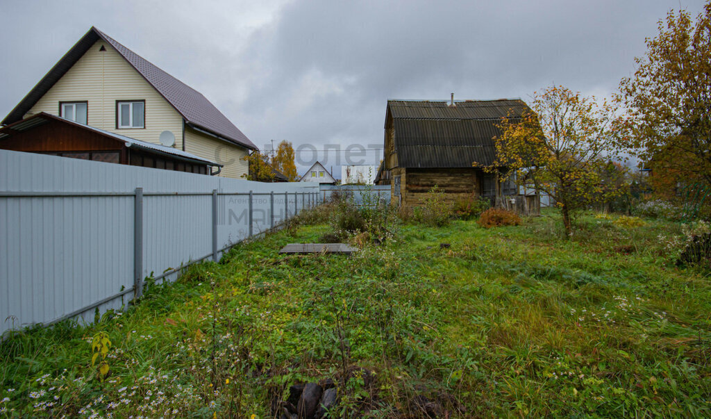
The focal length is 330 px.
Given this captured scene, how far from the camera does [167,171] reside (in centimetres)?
477

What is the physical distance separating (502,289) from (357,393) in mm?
3057

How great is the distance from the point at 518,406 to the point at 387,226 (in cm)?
678

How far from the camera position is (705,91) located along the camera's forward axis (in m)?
7.57

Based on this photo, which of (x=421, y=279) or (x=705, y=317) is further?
(x=421, y=279)

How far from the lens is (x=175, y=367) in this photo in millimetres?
2701

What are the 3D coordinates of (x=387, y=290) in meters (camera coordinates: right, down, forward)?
(0.38, 0.98, 3.98)

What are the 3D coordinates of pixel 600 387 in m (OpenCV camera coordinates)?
(1.79, 1.30, 2.41)

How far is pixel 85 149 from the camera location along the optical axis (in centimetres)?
1122

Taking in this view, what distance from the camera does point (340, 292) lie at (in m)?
4.40

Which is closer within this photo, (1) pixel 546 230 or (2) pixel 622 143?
(2) pixel 622 143

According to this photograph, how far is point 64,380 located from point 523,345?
3.55 meters

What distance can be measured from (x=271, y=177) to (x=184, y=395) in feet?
107

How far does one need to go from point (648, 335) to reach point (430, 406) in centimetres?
239

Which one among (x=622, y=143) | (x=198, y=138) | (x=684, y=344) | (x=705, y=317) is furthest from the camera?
(x=198, y=138)

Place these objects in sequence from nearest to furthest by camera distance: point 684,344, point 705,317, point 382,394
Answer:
1. point 382,394
2. point 684,344
3. point 705,317

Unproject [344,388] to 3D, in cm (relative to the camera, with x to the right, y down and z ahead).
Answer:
(-8, 121, 224)

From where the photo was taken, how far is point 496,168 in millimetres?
15461

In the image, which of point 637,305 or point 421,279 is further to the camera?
point 421,279

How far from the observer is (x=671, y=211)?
1327cm

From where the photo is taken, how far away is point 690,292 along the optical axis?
4.08 m

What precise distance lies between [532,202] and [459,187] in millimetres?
3765

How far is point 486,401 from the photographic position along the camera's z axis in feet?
7.34
